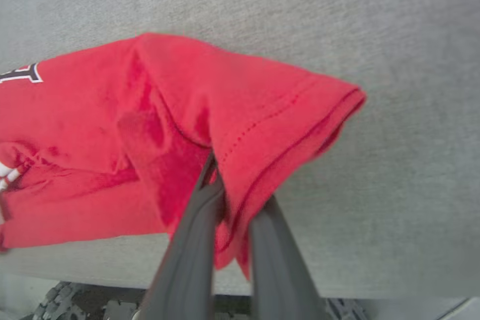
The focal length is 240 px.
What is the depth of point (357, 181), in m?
0.13
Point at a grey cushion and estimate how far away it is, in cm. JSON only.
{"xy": [417, 207], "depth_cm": 11.7}
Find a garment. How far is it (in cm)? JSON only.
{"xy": [70, 141], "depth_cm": 19.1}
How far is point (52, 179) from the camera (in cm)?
20.0
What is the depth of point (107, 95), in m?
0.18
